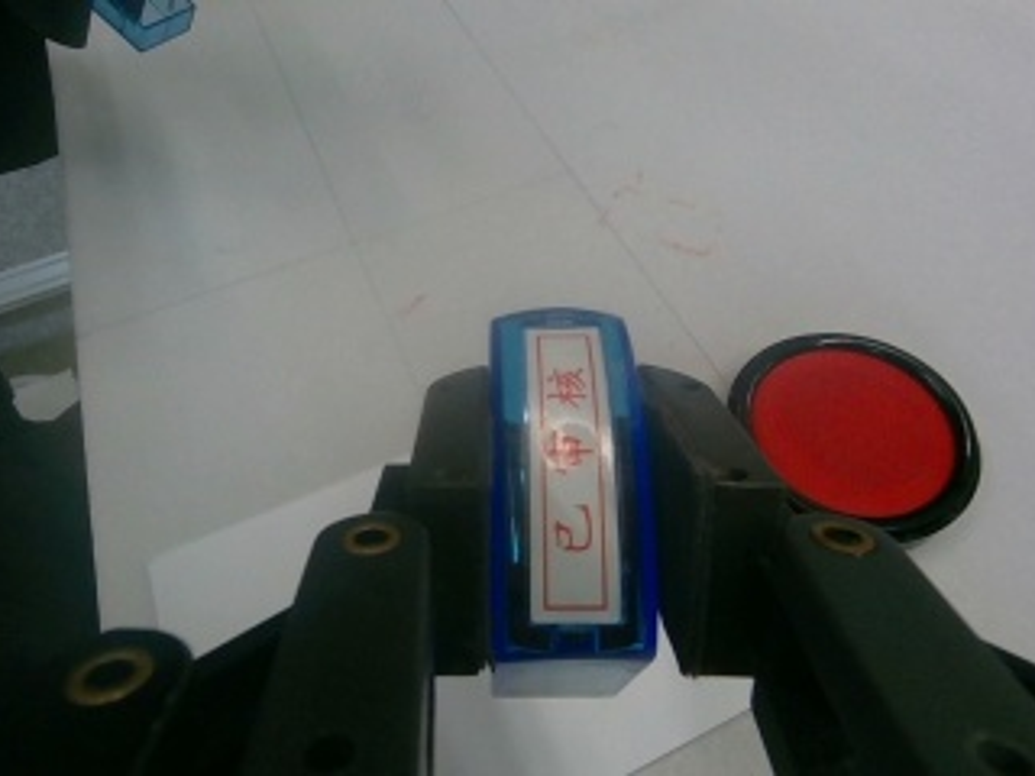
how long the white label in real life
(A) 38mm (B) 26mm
A
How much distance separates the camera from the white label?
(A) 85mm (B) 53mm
A
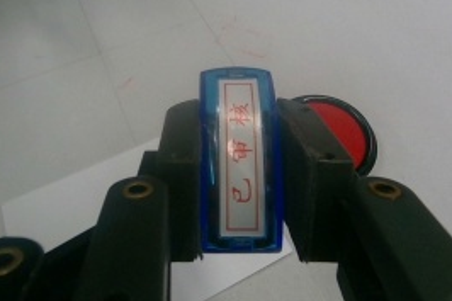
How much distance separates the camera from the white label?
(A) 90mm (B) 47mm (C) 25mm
A
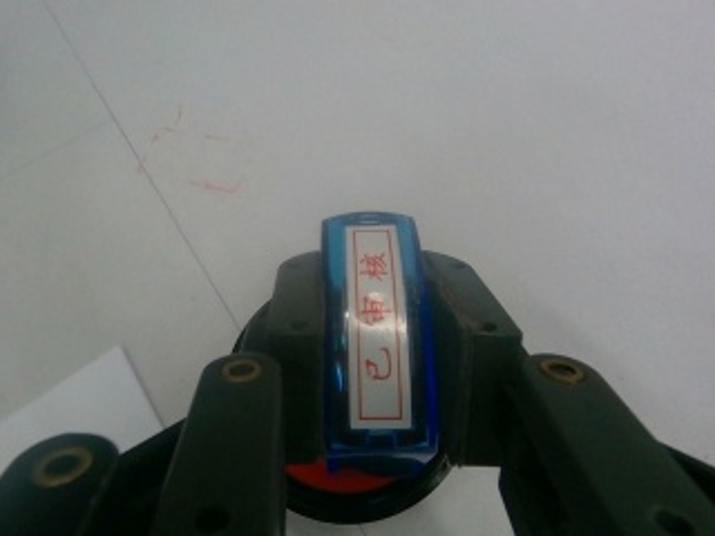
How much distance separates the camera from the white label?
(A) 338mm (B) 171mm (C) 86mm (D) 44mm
C
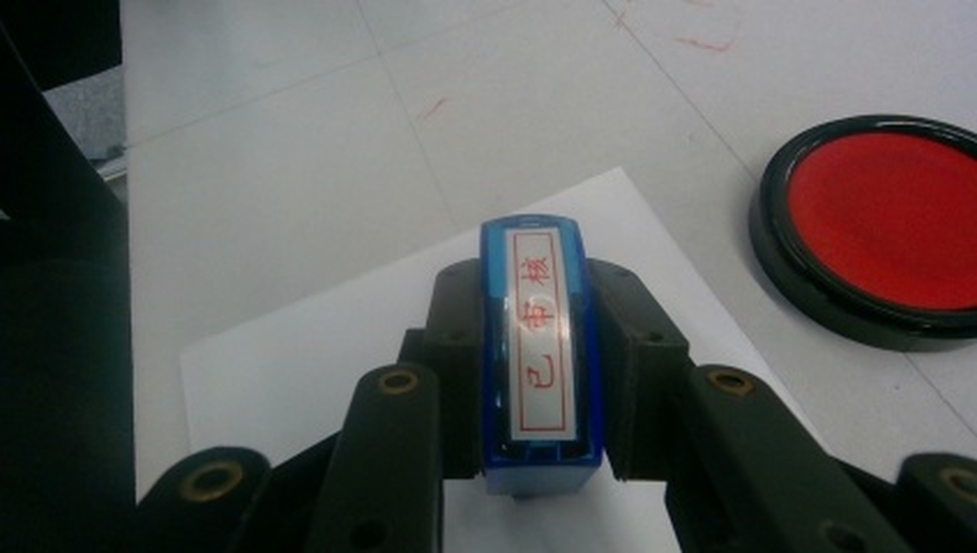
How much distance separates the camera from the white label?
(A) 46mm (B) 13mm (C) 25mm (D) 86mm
D
